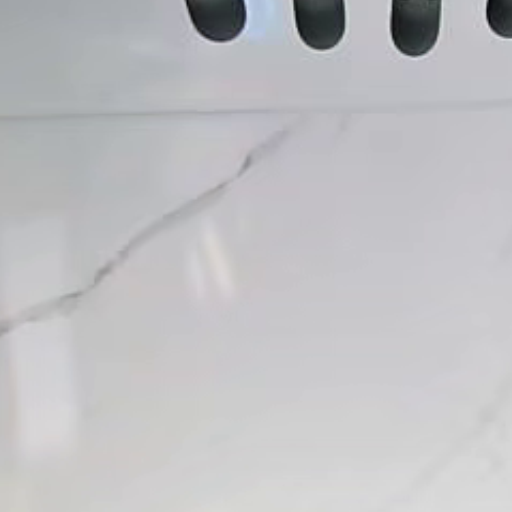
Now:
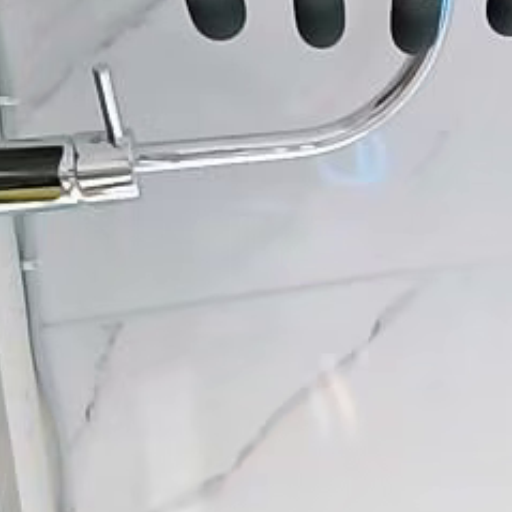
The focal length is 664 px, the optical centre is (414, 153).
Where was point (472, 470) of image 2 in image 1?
[336, 304]
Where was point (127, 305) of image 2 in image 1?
out of view
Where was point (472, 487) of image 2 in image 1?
[335, 319]
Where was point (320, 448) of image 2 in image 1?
[184, 274]
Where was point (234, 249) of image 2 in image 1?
[97, 63]
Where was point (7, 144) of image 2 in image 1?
out of view
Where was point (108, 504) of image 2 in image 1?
out of view
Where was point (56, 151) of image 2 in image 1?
out of view
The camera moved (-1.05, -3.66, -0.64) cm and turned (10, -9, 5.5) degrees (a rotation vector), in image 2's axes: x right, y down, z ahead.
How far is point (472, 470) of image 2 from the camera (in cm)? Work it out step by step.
Same point in image 1: (336, 304)
Lens distortion: small
With the camera's turn undone = (336, 304) rotated by (-10, 9, -5.5) degrees = (461, 434)
Disparity in y = 434 − 470 = -36 px
Pixels from centre = 434 − 153 = 281 px
Depth = (focal length × move down − pixels from centre × move ahead) / disparity = (664 × (-3.66) − 281 × (-0.64)) / (-36) = (-2430.24 − (-179.84)) / (-36) = -2250.4 / (-36) = 62.5 cm
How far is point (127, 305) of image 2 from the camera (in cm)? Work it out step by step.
Same point in image 1: out of view, so can't triangulate
Depth by eye ≈ 52.3 cm
